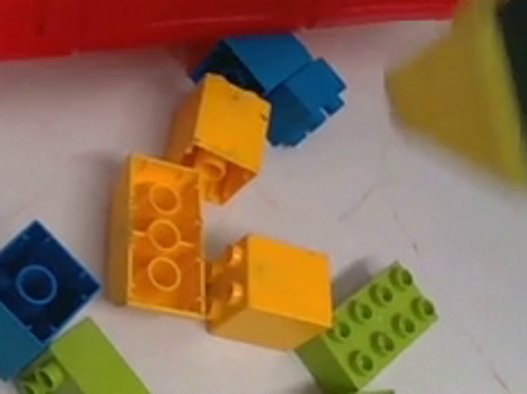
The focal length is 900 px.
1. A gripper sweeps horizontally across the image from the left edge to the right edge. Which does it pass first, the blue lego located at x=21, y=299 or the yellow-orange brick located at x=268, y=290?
the blue lego
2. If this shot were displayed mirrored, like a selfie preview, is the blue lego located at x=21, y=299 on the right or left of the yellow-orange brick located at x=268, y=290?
right
